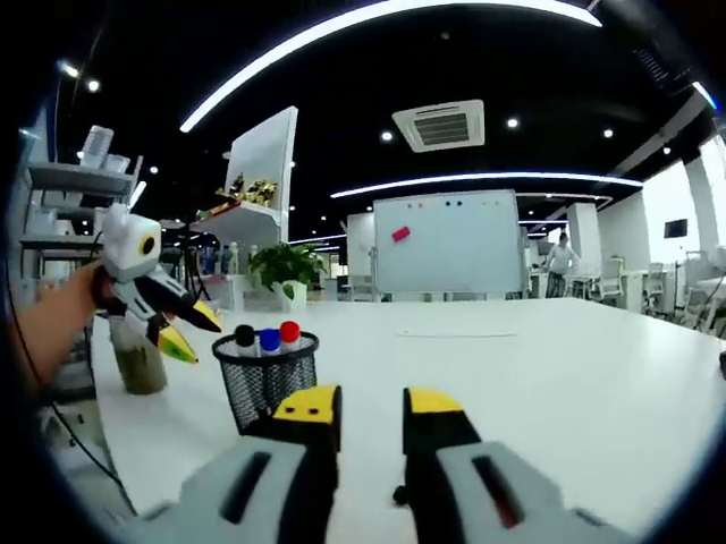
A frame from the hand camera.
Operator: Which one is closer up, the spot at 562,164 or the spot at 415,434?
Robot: Looking at the spot at 562,164 and the spot at 415,434, the camera sits closer to the spot at 415,434.
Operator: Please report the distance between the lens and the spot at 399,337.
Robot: Relative to the camera, the spot at 399,337 sits at a depth of 54 cm.
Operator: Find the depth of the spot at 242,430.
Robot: The estimated depth of the spot at 242,430 from the camera is 14 cm.
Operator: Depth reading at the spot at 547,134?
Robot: Along the camera's viewing axis, the spot at 547,134 is 235 cm out.
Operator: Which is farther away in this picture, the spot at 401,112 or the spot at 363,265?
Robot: Seen from the camera, of the spot at 401,112 and the spot at 363,265 the further one is the spot at 363,265.
